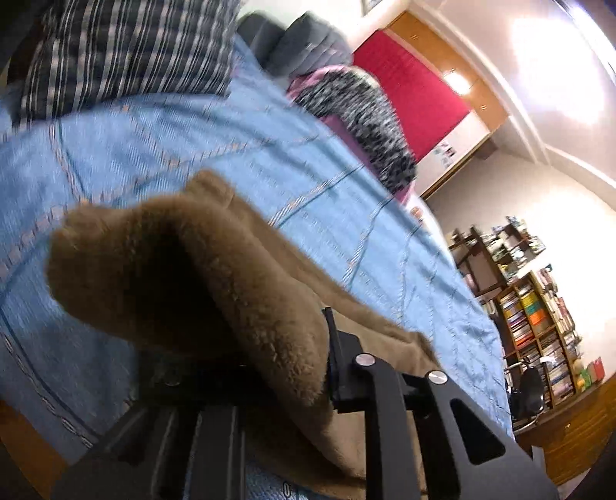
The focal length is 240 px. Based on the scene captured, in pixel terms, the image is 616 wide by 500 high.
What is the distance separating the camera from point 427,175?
11.258ft

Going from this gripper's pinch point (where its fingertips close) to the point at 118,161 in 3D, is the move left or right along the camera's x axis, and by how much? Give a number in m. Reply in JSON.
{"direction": "left", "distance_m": 0.197}

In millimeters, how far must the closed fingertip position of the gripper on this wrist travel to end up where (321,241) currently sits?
227

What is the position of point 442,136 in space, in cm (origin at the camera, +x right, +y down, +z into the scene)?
(203.2, -173.5, 276.2)

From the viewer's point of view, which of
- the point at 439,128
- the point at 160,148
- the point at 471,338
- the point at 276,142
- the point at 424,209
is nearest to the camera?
the point at 160,148

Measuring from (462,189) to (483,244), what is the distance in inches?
88.34

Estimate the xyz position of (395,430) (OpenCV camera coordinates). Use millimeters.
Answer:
(24, 47, 47)

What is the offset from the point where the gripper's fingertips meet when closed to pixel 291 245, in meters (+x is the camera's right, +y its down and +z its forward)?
(-0.014, -0.043, 0.099)

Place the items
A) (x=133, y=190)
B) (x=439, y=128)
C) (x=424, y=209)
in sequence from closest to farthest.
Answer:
(x=133, y=190), (x=424, y=209), (x=439, y=128)

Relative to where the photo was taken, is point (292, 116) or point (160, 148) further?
point (292, 116)

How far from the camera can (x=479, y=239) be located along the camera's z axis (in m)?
2.80

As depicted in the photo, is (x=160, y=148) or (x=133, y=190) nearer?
(x=133, y=190)

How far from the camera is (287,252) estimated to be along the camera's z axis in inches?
8.65

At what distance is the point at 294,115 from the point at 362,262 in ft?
1.49

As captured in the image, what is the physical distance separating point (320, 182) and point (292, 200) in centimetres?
13.1

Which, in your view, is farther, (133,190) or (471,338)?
(471,338)

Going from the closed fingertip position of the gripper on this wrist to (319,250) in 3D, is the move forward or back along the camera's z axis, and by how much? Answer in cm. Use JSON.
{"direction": "forward", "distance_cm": 20.6}

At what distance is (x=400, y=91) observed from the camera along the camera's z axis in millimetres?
2561

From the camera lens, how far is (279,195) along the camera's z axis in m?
0.34

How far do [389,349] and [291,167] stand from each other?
0.34 meters

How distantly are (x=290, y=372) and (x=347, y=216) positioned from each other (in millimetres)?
431

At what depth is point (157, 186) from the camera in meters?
0.20

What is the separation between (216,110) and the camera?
343mm

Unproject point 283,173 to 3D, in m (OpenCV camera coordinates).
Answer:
(-0.037, -0.137, 0.387)

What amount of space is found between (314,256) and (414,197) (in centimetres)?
243.9

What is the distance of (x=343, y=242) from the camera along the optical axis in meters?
0.39

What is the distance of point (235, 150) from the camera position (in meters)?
0.33
